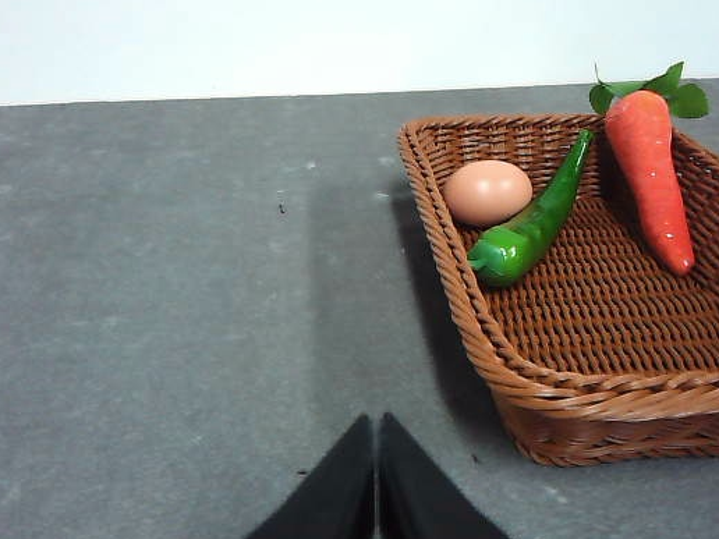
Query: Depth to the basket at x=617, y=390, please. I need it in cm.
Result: about 21.3 centimetres
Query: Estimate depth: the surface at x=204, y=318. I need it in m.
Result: about 0.364 metres
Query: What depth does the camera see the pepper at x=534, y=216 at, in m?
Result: about 0.377 metres
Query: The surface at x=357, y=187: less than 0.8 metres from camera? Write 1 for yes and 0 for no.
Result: 1
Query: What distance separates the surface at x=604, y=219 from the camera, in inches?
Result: about 17.2 inches
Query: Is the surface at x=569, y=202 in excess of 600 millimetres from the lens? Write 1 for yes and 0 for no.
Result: 0
